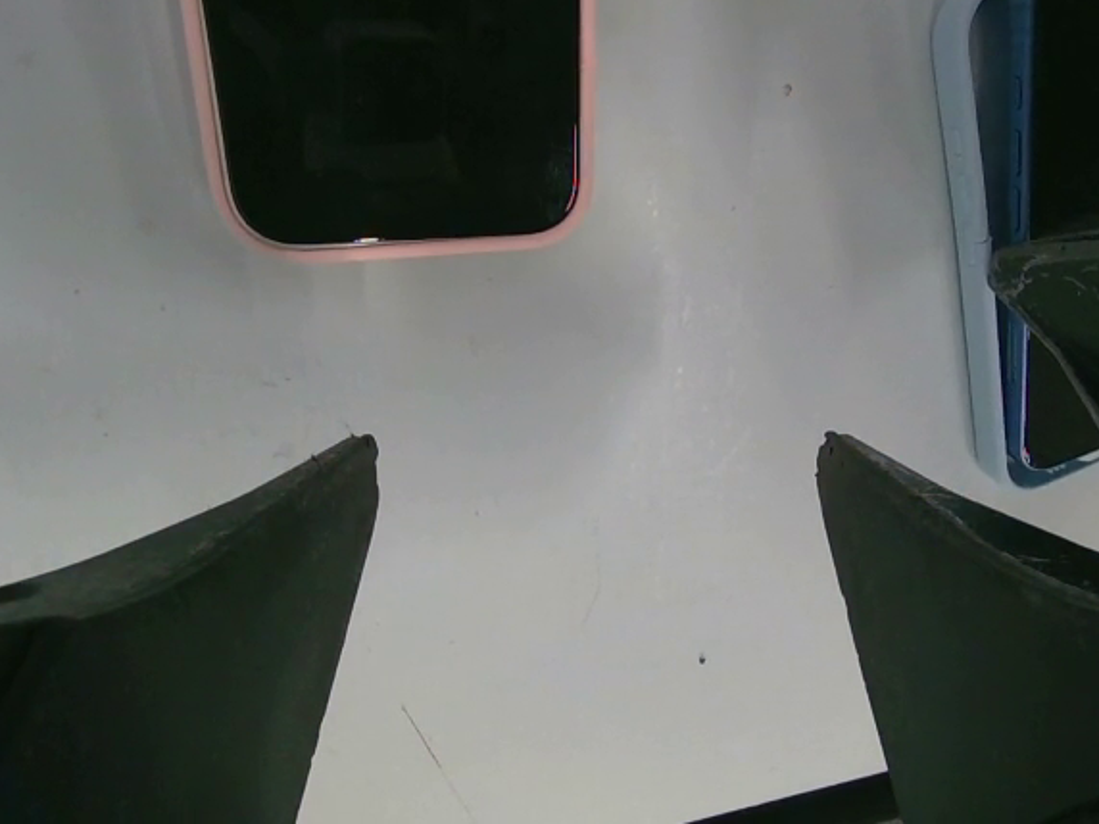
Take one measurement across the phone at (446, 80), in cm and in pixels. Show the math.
Real size ≈ 7.4 cm
Endpoints: (195, 80), (590, 80)
Apparent size = 590 − 195 = 395 px
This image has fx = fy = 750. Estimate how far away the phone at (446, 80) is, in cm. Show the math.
Distance = focal length × real size ÷ apparent size = 750 × 7.4 ÷ 395 = 14.1 cm
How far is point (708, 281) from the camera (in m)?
0.188
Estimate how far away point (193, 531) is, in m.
0.097
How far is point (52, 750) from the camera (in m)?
0.063
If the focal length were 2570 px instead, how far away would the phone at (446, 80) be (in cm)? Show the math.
Distance = focal length × real size ÷ apparent size = 2570 × 7.4 ÷ 395 = 48.1 cm
